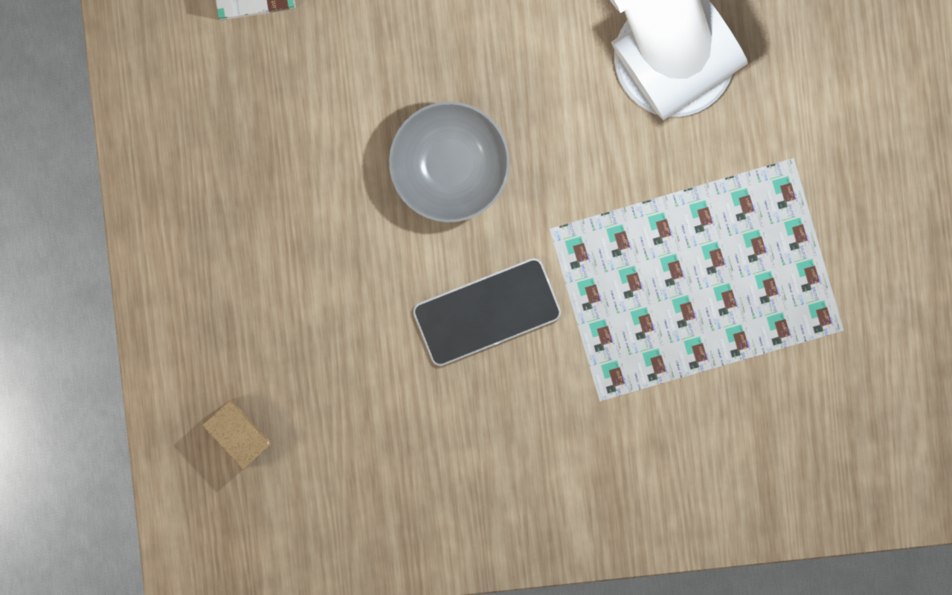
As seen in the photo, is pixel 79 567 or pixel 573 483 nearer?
pixel 573 483

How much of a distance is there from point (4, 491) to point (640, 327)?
1295 millimetres

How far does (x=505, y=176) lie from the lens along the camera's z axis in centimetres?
444.7

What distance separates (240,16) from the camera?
448.0 centimetres

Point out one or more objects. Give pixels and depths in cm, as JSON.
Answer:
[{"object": "bowl", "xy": [449, 161], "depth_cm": 449.4}, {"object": "box", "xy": [237, 434], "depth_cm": 446.9}]

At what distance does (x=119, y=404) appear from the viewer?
5437 millimetres

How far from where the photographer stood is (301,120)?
449.7 cm

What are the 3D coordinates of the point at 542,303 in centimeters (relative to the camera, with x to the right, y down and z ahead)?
(7.8, 0.7, 449.3)

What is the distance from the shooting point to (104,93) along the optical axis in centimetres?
449.6

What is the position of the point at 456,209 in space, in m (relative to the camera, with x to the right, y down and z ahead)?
(-0.023, -0.102, 4.476)

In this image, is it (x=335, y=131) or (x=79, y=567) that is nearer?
(x=335, y=131)

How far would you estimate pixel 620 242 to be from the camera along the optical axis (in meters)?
4.499

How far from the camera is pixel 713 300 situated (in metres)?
4.500

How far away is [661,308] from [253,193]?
0.496 metres

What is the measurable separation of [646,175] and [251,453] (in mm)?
563

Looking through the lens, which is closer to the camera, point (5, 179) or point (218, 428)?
point (218, 428)

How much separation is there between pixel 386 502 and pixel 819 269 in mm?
575

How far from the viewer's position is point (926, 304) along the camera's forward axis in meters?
4.500
